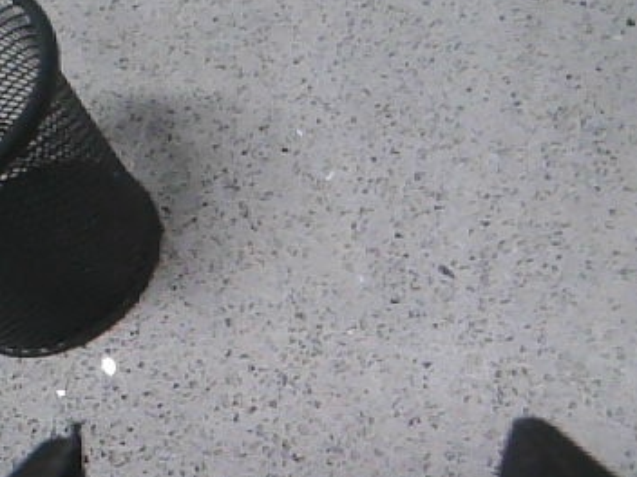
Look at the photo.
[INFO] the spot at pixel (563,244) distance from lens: 11.4 inches
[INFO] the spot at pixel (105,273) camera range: 11.5 inches
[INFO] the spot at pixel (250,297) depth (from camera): 11.8 inches
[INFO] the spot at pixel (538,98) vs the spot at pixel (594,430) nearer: the spot at pixel (594,430)
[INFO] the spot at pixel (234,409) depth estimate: 11.1 inches
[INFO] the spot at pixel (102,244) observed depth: 11.3 inches
